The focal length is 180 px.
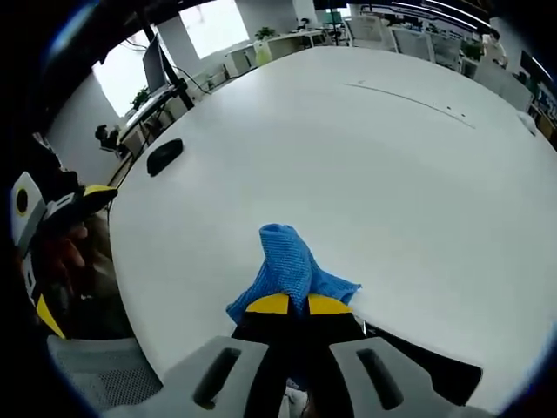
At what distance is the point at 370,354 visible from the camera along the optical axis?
4.5 centimetres

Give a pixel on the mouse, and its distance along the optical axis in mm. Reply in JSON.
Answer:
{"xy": [165, 156], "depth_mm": 310}

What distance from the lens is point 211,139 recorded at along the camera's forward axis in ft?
1.028

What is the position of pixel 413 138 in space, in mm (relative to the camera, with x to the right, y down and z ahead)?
(178, -101, 196)

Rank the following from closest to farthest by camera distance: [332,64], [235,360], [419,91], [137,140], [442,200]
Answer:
[235,360], [442,200], [419,91], [332,64], [137,140]

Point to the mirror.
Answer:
(430,357)

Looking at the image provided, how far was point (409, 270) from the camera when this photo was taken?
12.1 centimetres

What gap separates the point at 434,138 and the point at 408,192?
133 millimetres

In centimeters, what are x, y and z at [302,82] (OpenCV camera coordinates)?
(4.0, -32.5, 37.8)

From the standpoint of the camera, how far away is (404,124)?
215 millimetres

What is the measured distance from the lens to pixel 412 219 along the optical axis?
0.470ft

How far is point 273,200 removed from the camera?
0.630 feet

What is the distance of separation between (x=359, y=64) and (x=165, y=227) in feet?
2.227

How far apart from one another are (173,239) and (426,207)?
0.294 m

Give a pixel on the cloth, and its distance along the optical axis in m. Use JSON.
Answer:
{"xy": [286, 266], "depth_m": 0.102}

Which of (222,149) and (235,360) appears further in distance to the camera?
(222,149)

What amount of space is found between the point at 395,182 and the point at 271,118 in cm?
23.1

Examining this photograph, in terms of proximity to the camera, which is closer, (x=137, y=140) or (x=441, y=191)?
(x=441, y=191)

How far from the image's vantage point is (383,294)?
0.387 feet

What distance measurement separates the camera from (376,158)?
0.629 ft
